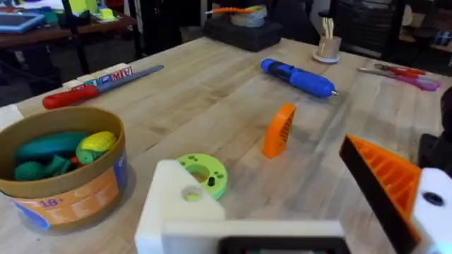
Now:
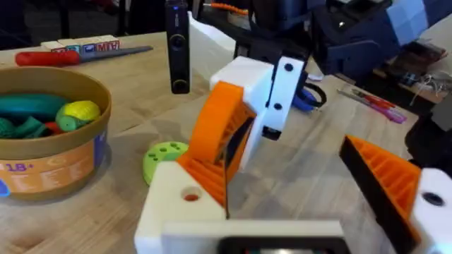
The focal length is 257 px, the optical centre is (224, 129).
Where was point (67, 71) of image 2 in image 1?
[82, 108]
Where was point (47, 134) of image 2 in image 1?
[71, 168]
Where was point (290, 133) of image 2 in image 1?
[309, 125]
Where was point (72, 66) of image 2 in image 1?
[91, 100]
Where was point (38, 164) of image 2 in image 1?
[67, 197]
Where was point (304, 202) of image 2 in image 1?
[331, 194]
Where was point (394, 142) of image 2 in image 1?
[429, 113]
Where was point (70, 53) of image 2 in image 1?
[88, 88]
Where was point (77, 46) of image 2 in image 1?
[94, 80]
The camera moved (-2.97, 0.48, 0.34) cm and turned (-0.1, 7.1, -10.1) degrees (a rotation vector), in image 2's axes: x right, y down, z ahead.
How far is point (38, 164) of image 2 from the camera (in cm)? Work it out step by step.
Same point in image 1: (67, 197)
Lens distortion: small
Without the rotation = (67, 197) rotated by (0.1, -7.1, 10.1) degrees = (9, 169)
Shift in x = 9 - 38 = -29 px
Pixels from centre = 9 - 224 = -215 px
Depth = (focal length * move right - pixels from centre * move ahead) / shift = (257 * (-2.97) - (-215) * 0.34) / (-29) = (-763.29 - (-73.1)) / (-29) = -690.19 / (-29) = 23.8 cm
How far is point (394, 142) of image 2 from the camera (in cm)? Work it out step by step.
Same point in image 1: (429, 113)
Lens distortion: small
Without the rotation = (429, 113) rotated by (0.1, -7.1, 10.1) degrees = (381, 144)
Shift in x = 381 - 394 = -13 px
Pixels from centre = 381 - 224 = 157 px
Depth = (focal length * move right - pixels from centre * move ahead) / shift = (257 * (-2.97) - 157 * 0.34) / (-13) = (-763.29 - 53.38) / (-13) = -816.67 / (-13) = 62.8 cm
